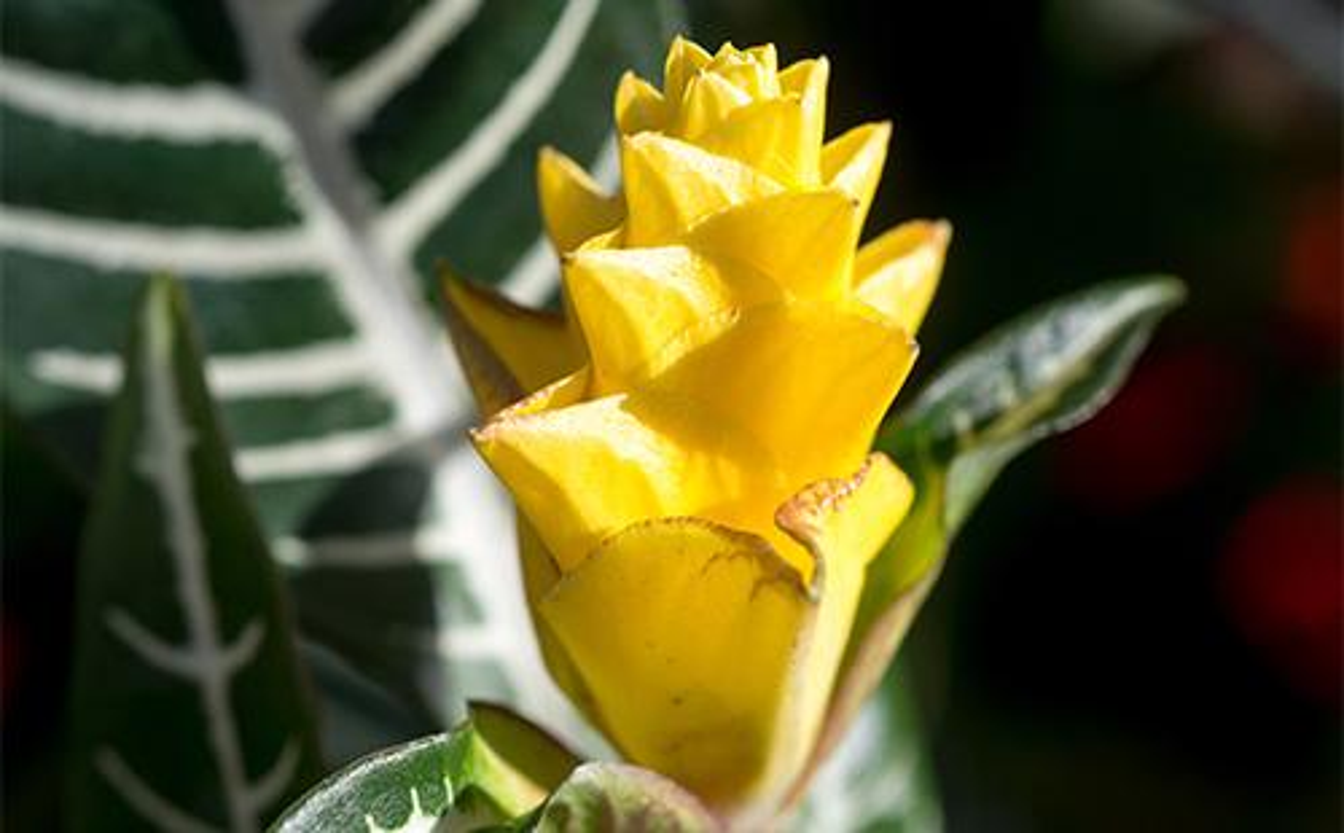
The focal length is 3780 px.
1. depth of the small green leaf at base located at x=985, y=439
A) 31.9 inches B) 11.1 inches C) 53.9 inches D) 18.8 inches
D) 18.8 inches
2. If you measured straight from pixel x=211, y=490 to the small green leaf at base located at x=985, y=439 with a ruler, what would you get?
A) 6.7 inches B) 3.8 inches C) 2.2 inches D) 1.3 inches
B) 3.8 inches
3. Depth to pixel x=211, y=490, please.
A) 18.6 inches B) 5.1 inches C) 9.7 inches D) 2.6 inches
A) 18.6 inches
